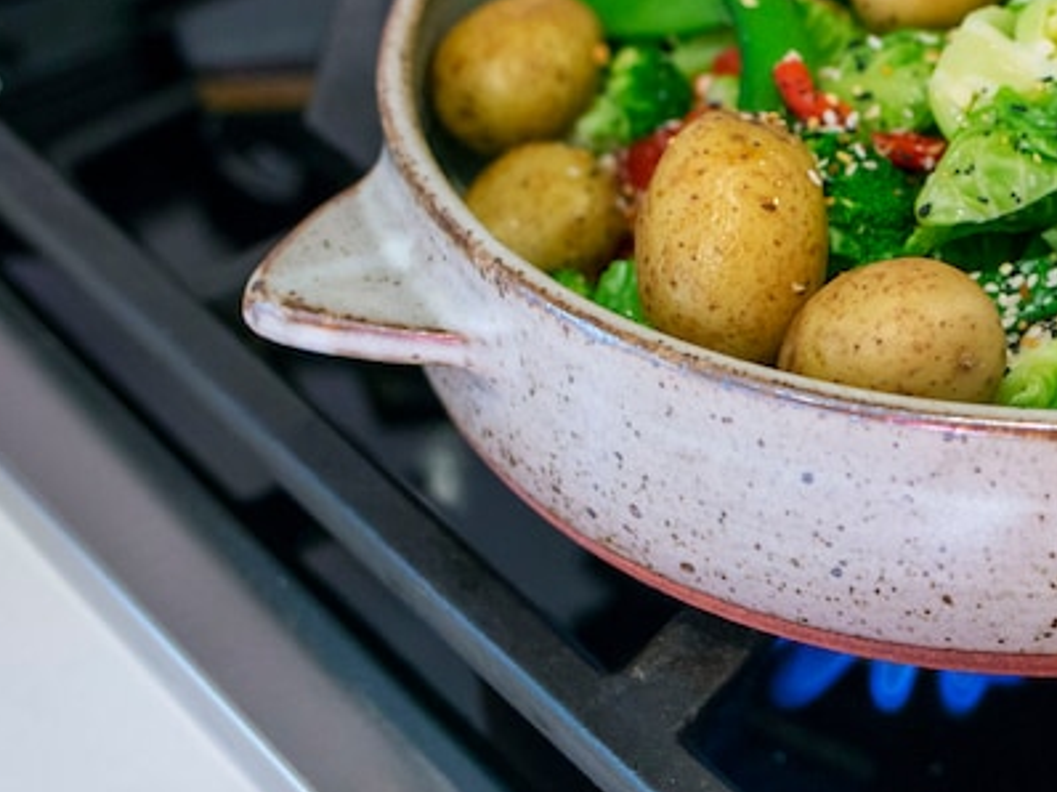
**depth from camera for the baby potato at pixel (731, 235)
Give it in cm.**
59.1 cm

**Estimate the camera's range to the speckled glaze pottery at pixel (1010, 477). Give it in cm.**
54.1 cm

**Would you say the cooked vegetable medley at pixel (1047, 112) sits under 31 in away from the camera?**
yes

